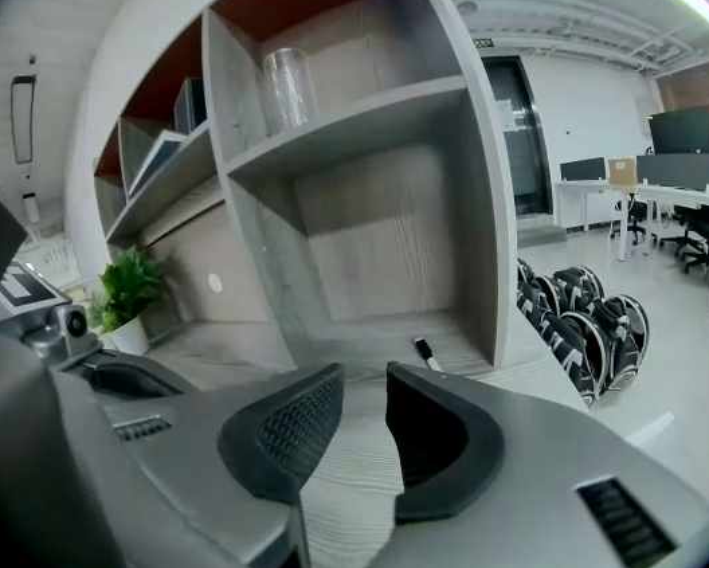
Measured point to point, the surface at (423, 261) and the surface at (253, 294) are 35.9 centimetres apart.
The surface at (224, 298) sits deeper in the scene than the surface at (455, 101), by 34.8 centimetres.
Between the surface at (423, 261) and the surface at (320, 153), the greater distance from the camera belongs to the surface at (423, 261).
